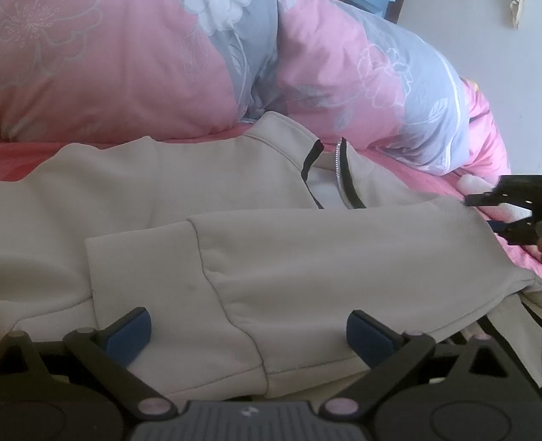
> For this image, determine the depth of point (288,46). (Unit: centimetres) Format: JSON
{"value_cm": 39.0}
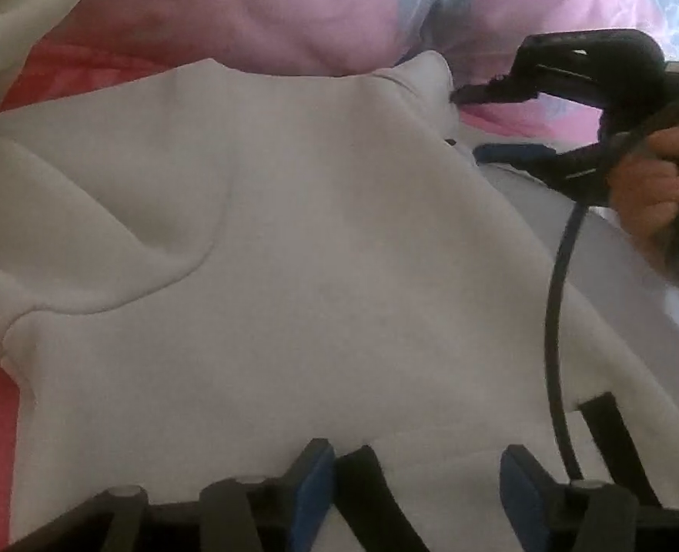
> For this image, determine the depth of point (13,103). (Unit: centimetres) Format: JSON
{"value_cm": 24.7}
